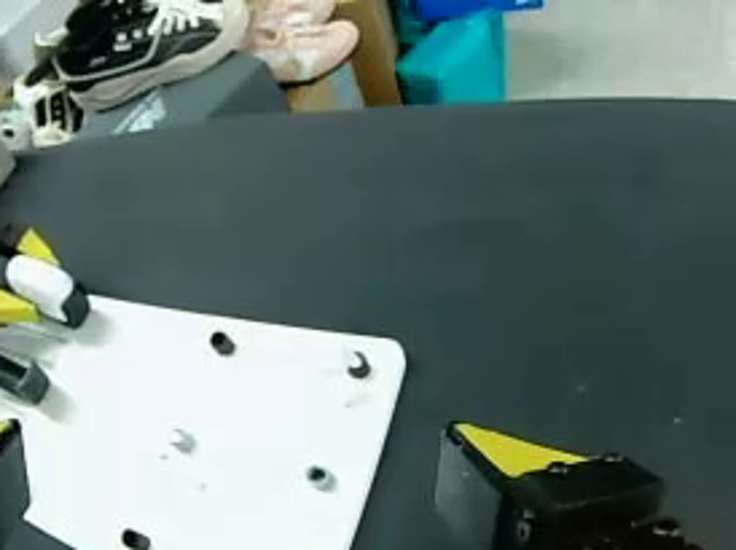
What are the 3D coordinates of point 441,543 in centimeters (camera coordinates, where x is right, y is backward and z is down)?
(3.9, -23.6, 12.1)

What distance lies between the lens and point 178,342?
0.323 metres

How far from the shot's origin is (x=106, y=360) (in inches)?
12.81

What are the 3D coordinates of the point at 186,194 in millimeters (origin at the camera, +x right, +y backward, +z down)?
(-137, -413, -61)

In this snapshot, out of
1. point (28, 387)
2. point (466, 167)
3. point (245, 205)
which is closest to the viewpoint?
point (28, 387)

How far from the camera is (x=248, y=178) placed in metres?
0.408

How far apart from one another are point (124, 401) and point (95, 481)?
5.2 cm

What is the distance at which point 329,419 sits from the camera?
276 millimetres

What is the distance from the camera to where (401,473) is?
0.855 feet

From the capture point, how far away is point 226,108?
2.360 ft

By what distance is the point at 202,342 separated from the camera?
31.9cm

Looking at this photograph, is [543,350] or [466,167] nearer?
[543,350]

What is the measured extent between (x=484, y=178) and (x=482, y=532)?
29.0 centimetres

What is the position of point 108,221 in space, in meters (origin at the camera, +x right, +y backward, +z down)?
(-0.207, -0.419, -0.042)

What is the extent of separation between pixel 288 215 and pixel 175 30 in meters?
0.495

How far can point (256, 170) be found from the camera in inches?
16.14

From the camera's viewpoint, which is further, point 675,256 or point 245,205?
point 245,205

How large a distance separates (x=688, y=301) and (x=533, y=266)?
93 millimetres

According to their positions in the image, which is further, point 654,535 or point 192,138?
point 192,138

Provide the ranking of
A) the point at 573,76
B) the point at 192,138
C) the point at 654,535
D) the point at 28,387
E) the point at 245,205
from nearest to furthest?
1. the point at 654,535
2. the point at 28,387
3. the point at 245,205
4. the point at 192,138
5. the point at 573,76

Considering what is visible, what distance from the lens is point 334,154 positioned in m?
0.401

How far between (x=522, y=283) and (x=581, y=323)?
0.135 ft

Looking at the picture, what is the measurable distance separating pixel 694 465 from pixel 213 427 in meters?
0.245
